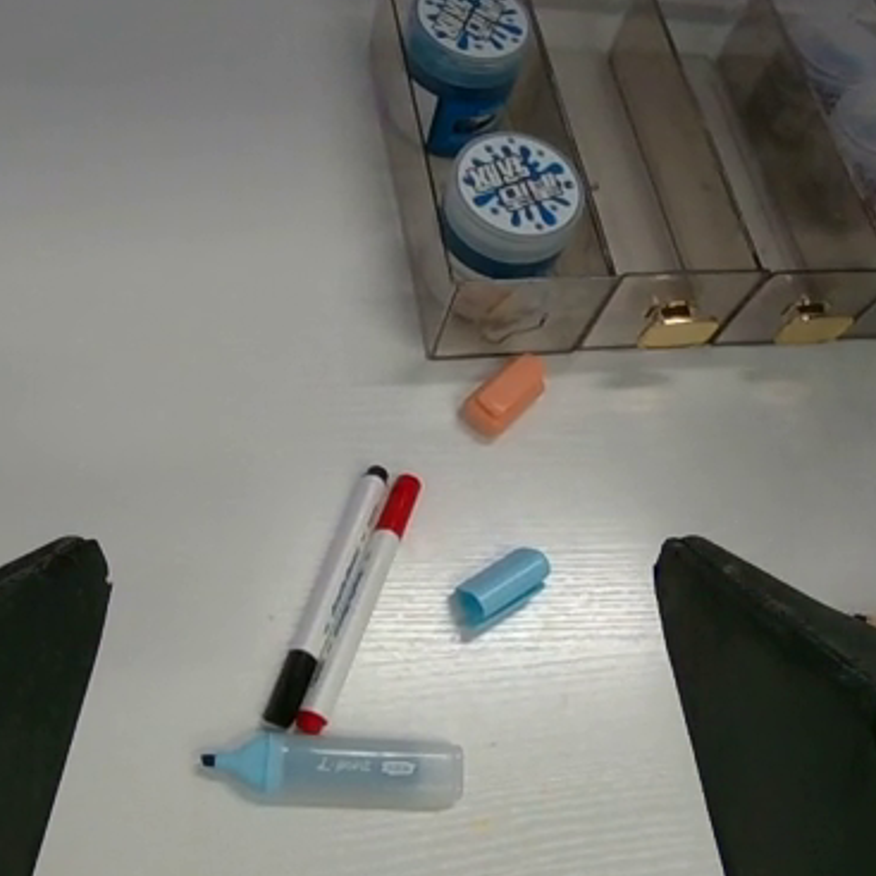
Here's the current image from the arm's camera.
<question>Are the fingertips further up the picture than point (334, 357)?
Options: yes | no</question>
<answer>no</answer>
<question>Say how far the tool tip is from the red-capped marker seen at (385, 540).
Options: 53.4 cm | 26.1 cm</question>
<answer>26.1 cm</answer>
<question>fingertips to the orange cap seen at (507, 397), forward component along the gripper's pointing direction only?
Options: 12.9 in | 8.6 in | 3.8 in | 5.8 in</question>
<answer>8.6 in</answer>
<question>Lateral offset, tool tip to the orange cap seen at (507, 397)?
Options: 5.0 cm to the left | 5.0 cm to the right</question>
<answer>5.0 cm to the right</answer>
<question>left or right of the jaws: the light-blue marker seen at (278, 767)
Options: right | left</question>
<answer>left</answer>
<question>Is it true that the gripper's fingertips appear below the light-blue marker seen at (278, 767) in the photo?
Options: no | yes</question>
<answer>no</answer>
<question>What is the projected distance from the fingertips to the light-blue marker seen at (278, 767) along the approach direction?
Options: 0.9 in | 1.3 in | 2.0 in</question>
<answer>2.0 in</answer>
